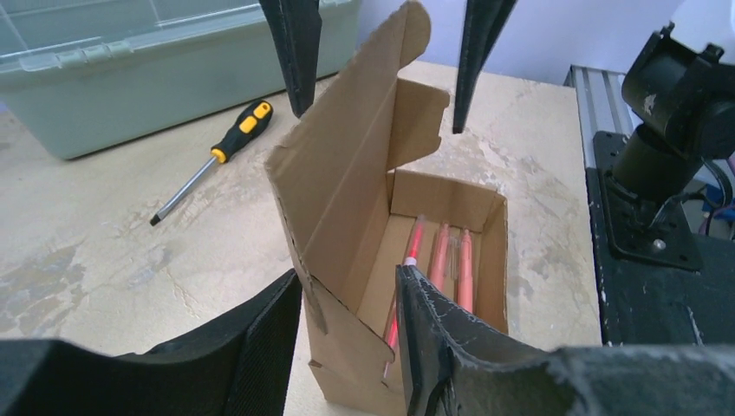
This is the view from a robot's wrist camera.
> Find the distance between point column 231, row 139 and the camera.
Point column 231, row 139 sits about 16.0 inches away.
> What depth would a depth sensor at the camera report for point column 416, row 120?
Roughly 10.7 inches from the viewpoint.
> Point column 97, row 70 vs point column 384, row 149: is the first one farther from the camera? True or false?
true
> Where along the depth axis is point column 26, row 246, counting from the camera?
Looks like 12.6 inches.
